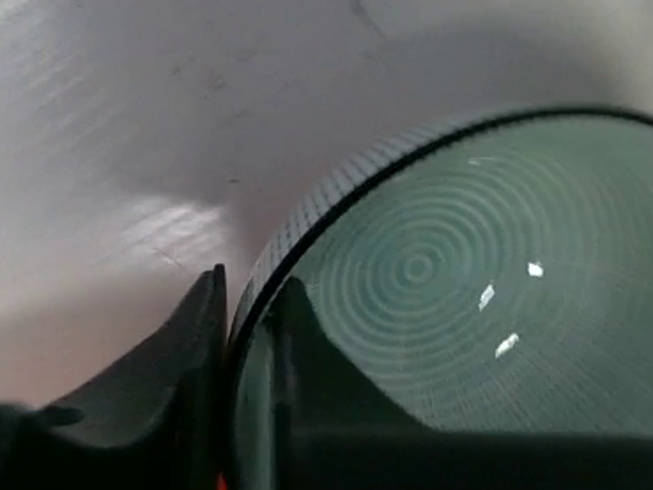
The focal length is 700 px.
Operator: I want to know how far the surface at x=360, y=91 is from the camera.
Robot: 6.3 in.
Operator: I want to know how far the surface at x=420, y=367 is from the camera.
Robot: 7.1 in.
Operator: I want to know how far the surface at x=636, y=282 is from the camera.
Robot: 6.6 in.
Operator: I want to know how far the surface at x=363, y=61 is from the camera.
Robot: 6.1 in.
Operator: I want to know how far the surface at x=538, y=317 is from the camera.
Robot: 7.0 in.
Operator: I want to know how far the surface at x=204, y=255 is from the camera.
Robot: 6.8 in.
